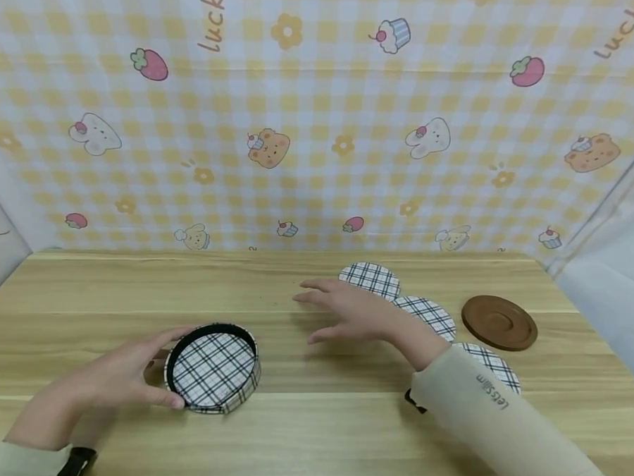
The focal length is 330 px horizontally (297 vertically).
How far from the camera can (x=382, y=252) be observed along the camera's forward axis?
0.675 metres

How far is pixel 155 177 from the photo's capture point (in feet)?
1.726

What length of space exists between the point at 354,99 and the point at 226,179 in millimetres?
241

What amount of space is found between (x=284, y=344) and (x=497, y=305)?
36.5 centimetres

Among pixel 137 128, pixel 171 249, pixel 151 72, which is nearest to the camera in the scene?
pixel 151 72

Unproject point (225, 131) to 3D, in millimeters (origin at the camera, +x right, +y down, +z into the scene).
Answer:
(-136, -174, 475)

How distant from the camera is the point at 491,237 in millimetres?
674

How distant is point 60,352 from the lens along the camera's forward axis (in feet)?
1.437

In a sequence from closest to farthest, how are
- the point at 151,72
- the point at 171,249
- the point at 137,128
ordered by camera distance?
the point at 151,72 < the point at 137,128 < the point at 171,249

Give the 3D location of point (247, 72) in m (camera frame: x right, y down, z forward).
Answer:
(-0.091, -0.239, 0.423)

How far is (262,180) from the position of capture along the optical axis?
0.536m

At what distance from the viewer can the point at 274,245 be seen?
2.106 ft

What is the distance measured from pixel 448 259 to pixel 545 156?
24.6cm

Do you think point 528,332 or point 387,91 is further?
point 528,332

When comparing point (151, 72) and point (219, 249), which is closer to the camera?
point (151, 72)

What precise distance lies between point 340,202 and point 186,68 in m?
0.324

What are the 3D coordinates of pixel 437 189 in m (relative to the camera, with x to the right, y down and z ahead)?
(0.211, -0.096, 0.596)

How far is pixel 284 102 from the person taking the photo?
46.0cm

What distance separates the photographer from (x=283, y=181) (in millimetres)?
542

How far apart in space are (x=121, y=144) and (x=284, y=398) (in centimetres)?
47.1

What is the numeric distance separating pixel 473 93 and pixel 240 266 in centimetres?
48.1

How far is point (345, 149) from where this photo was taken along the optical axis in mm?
522
